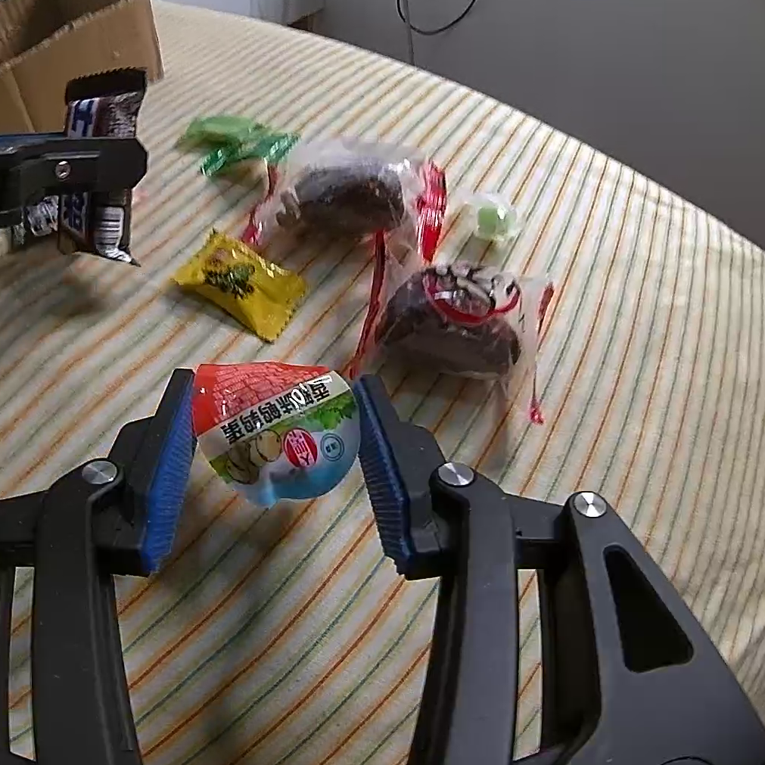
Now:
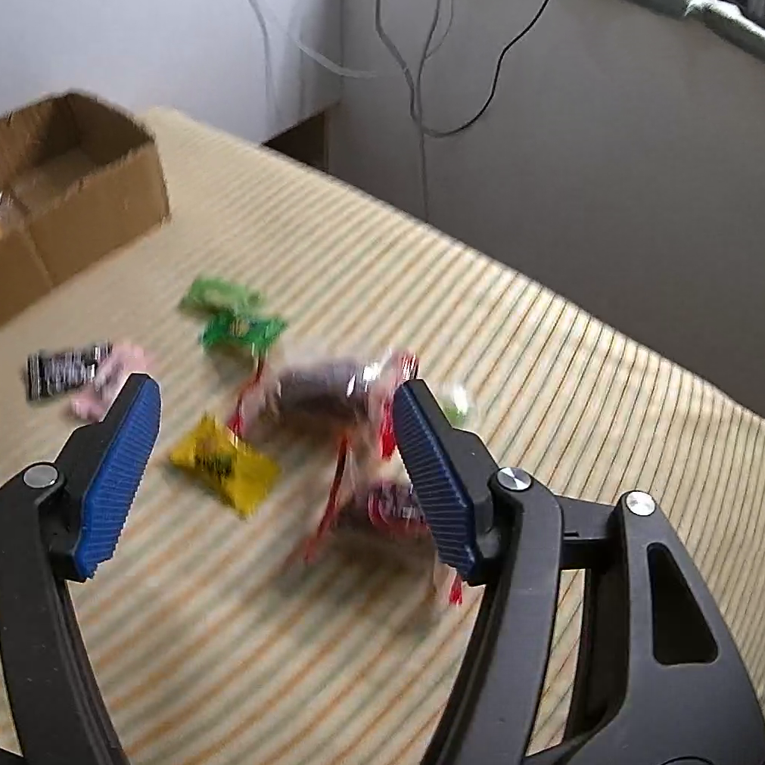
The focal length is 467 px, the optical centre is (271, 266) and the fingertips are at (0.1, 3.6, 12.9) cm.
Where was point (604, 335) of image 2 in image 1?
[625, 172]
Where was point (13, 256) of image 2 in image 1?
out of view
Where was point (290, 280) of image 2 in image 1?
[296, 112]
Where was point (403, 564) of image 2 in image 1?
[464, 390]
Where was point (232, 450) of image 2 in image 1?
[248, 262]
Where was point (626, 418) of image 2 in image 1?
[663, 245]
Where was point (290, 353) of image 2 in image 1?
[307, 152]
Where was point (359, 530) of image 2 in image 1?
[413, 344]
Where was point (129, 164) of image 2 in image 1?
[118, 10]
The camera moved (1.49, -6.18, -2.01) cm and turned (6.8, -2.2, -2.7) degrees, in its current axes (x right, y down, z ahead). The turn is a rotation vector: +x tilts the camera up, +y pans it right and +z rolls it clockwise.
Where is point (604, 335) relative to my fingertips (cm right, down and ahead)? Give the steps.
Match in image 1: (625, 172)
Lens distortion: too large to triangulate
Depth by eye ≈ 22.3 cm
Right of the camera ≈ 19.8 cm
Down from the camera ≈ 4.1 cm
Offset = (right, down, depth) - fingertips = (19.8, 4.1, 22.3) - (0.1, 3.6, 12.9) = (19.7, 0.5, 9.4) cm
If I closed now, would that point be between the fingertips? no
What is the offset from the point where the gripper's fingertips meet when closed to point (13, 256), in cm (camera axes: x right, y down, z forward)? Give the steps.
Match in image 1: out of view, so can't triangulate
Depth by eye ≈ 23.7 cm
Right of the camera ≈ -14.7 cm
Down from the camera ≈ -0.6 cm
Offset = (right, down, depth) - fingertips = (-14.7, -0.6, 23.7) - (0.1, 3.6, 12.9) = (-14.8, -4.2, 10.8) cm
If I closed now, would that point be between the fingertips? no
